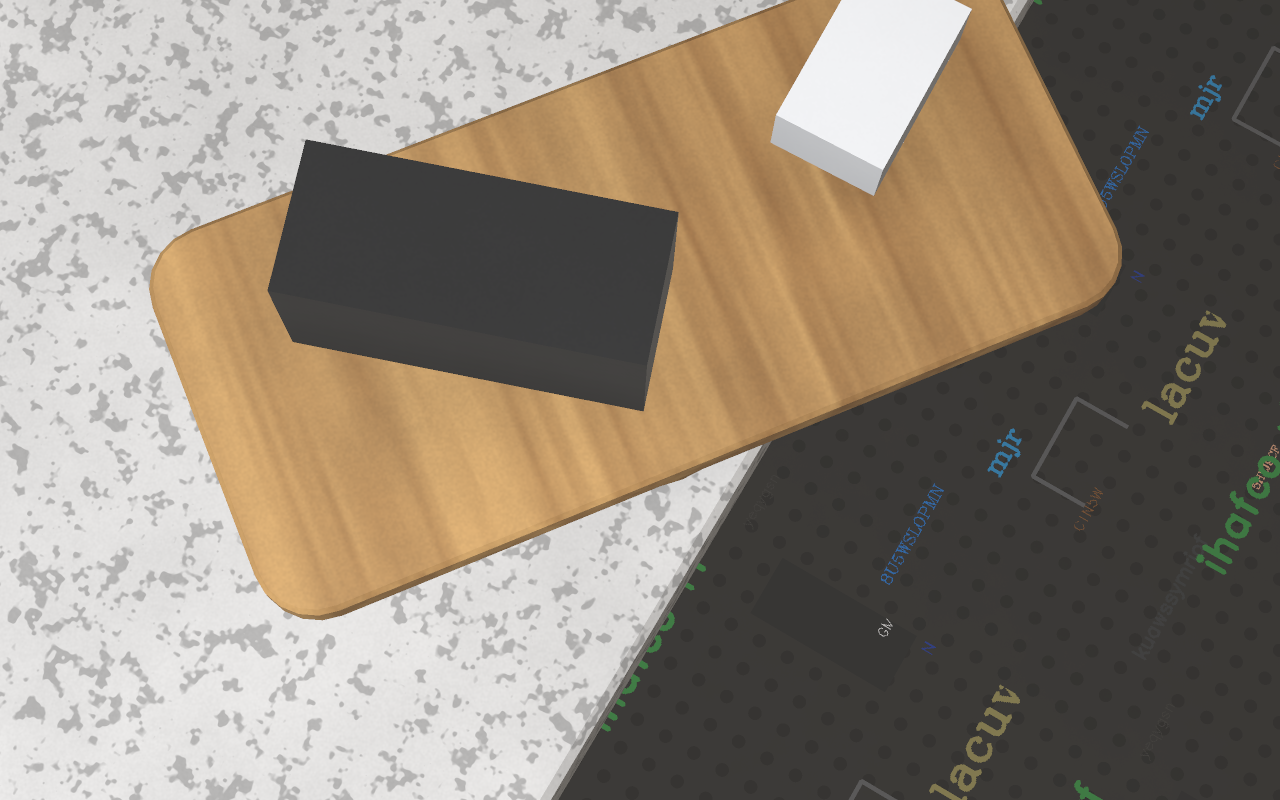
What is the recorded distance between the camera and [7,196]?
0.53 m

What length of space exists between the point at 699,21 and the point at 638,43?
0.053ft

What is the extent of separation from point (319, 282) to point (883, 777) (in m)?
0.92

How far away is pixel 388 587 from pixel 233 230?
79mm

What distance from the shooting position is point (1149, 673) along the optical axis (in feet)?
4.23

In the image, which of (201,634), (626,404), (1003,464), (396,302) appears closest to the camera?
(396,302)

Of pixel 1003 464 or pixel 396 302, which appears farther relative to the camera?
pixel 1003 464

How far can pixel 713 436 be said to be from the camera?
0.44 meters

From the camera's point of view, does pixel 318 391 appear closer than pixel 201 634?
Yes

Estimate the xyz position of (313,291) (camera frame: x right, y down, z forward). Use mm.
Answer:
(-60, -20, 406)

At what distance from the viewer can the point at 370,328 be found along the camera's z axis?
41.8cm

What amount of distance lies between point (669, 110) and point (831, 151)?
0.04 m

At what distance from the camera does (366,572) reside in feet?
1.41

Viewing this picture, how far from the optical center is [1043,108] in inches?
17.90

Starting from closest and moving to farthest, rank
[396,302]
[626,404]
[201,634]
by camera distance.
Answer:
1. [396,302]
2. [626,404]
3. [201,634]

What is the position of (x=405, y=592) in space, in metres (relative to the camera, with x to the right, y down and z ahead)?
(-0.054, 0.044, 0.507)

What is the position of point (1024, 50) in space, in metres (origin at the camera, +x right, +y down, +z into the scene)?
(0.079, -0.072, 0.458)

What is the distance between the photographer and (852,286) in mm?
444

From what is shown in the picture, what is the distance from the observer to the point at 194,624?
0.50 m

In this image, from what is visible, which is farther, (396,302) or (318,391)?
(318,391)

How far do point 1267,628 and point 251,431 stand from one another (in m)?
0.98

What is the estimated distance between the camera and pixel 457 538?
430 millimetres

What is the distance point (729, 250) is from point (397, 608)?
122 mm
